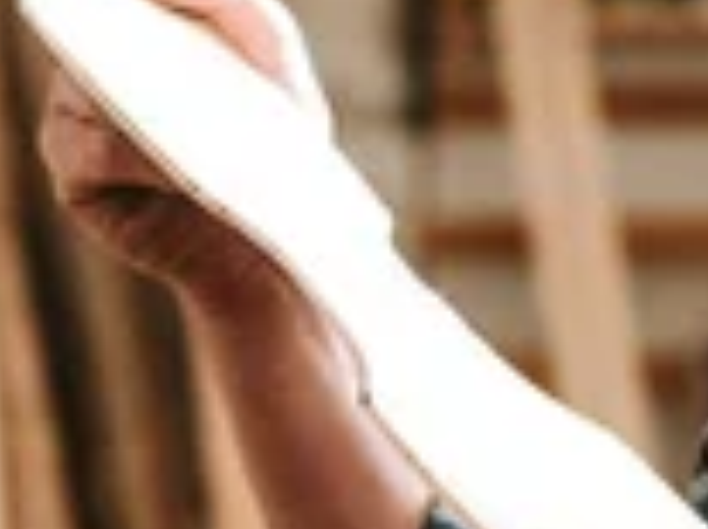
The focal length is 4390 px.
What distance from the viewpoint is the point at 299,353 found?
68.8 inches

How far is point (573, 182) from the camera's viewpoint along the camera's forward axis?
5.14m

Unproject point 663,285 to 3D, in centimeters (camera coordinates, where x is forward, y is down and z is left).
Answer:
(663, 3, -47)

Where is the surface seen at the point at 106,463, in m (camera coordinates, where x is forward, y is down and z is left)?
(4.85, 0.22, 0.27)

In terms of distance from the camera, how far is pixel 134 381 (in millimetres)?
4852

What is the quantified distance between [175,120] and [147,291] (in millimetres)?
3418

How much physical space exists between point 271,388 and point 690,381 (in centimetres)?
485

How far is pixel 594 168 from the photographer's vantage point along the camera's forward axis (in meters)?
5.17

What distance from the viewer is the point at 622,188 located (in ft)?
21.8

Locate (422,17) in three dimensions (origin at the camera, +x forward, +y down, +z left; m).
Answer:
(6.54, -0.37, -0.10)

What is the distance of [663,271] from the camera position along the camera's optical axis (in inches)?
261

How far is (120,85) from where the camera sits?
4.90 feet

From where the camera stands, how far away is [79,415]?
4.88m

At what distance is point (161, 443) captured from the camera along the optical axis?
4916mm
